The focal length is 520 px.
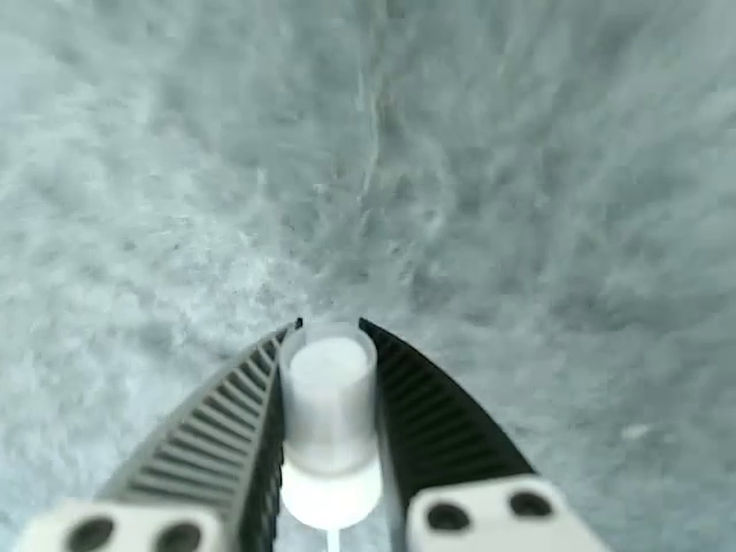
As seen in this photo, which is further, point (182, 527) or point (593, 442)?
point (593, 442)

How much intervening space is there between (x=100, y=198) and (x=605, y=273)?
14.2 centimetres

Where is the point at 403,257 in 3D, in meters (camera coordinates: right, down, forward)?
(0.010, -0.007, 0.146)

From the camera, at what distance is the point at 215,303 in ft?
0.51

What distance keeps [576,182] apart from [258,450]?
103mm

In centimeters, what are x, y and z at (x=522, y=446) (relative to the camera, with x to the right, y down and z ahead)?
(4.9, 5.2, 16.4)

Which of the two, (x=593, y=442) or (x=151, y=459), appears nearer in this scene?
(x=151, y=459)

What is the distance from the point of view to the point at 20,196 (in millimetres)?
147

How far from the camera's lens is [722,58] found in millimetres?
124

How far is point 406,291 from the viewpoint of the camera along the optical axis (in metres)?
0.15

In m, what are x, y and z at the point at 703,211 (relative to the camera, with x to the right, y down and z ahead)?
(0.088, -0.018, 0.137)

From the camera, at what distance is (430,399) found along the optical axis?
0.10 meters

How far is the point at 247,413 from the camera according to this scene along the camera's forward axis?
9.9 centimetres

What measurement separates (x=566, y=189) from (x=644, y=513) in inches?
4.42

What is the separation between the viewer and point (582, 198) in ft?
0.45

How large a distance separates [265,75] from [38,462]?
153 mm

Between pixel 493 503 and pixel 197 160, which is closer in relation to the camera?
pixel 493 503

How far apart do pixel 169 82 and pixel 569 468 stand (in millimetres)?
163

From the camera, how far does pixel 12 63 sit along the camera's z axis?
0.13 metres

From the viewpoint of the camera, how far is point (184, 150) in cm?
13.9
